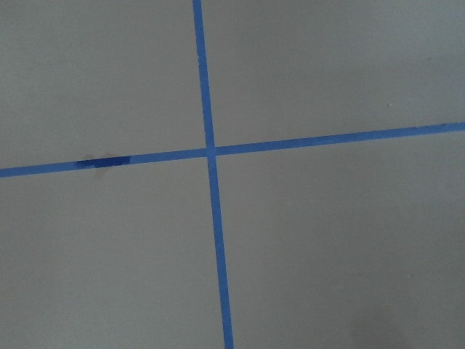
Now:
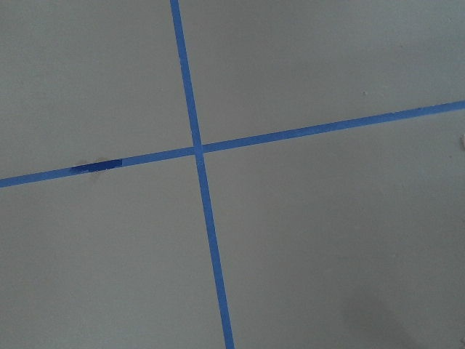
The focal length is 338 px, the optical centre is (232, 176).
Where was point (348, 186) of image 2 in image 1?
[365, 200]
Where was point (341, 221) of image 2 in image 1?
[356, 237]
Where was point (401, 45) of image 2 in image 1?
[429, 57]
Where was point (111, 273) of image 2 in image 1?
[111, 274]
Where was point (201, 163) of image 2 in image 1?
[213, 165]
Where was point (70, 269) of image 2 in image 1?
[68, 268]
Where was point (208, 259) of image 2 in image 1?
[213, 267]
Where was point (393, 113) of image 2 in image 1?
[417, 127]
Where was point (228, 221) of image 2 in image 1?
[237, 228]
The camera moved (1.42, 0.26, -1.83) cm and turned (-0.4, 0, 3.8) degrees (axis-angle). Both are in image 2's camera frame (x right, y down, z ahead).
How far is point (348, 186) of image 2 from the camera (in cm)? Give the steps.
Match in image 1: (365, 200)
Lens distortion: small
With the camera's turn undone = (365, 200) rotated by (0.4, 0, -3.8) degrees = (366, 189)
Disparity in x = 366 - 348 = 18 px
Pixels from centre = 366 - 232 = 134 px
Depth = (focal length * move right - pixels from centre * move ahead) / disparity = (338 * 1.42 - 134 * (-1.83)) / 18 = (479.96 - (-245.22)) / 18 = 725.18 / 18 = 40.3 cm
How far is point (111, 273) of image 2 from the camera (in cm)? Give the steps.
Match in image 1: (111, 274)
Lens distortion: small
With the camera's turn undone = (111, 274) rotated by (0.4, 0, -3.8) degrees = (118, 279)
Disparity in x = 118 - 111 = 7 px, too small to triangulate
Depth ~ 40.0 cm
